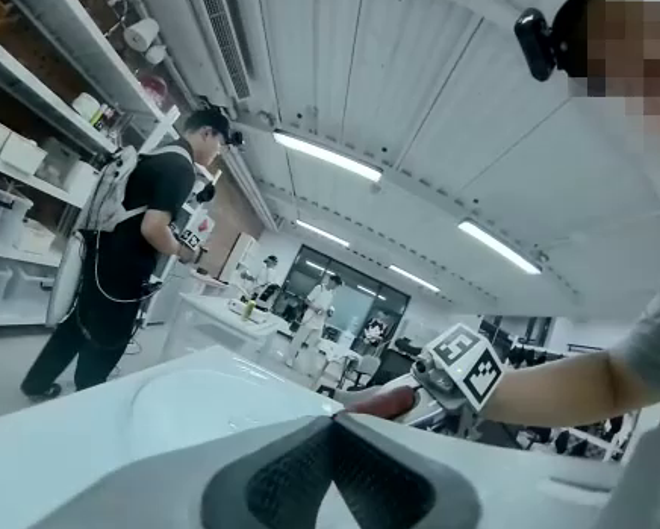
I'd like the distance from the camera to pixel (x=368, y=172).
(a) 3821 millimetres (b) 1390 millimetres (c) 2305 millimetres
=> c
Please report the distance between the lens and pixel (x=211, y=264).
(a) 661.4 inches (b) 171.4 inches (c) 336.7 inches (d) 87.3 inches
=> b
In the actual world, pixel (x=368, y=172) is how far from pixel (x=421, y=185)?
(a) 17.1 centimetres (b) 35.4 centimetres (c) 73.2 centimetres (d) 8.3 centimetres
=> c
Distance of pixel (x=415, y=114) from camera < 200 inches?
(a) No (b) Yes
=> b
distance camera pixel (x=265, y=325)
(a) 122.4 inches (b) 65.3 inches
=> b
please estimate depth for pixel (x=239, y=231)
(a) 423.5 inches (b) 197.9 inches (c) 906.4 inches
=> b
